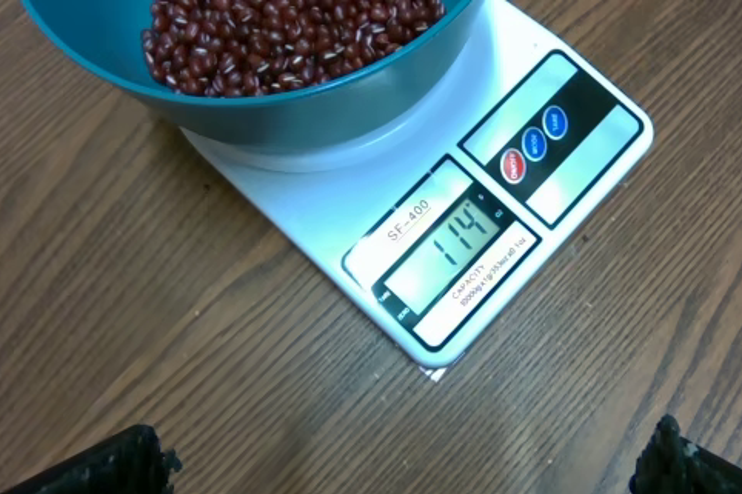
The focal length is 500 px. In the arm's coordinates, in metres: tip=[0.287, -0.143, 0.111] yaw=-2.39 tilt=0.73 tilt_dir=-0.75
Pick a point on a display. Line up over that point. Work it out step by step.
Display: at (445, 245)
Going straight down, the gripper lands at: (425, 434)
Error right in the picture ≈ 0.009 m
Error up in the picture ≈ 0.077 m
Picture right, in the arm's axes = (cos(yaw), sin(yaw)) = (cos(-2.39), sin(-2.39)) = (-0.731, -0.683)
Picture up, in the arm's axes = (-sin(yaw), cos(yaw)) = (0.683, -0.731)
Move = error right × picture right + error up × picture up = 0.009 × (-0.731, -0.683) + 0.077 × (0.683, -0.731) = (0.046, -0.062) m
Target = tip + move = (0.287, -0.143) + (0.046, -0.062) = (0.333, -0.205) m
Length of the move = √(0.046² + (-0.062)²) = 0.077 m
Lined up before moving (within 0.02 m)? 0.077 ≥ 0.02, so no
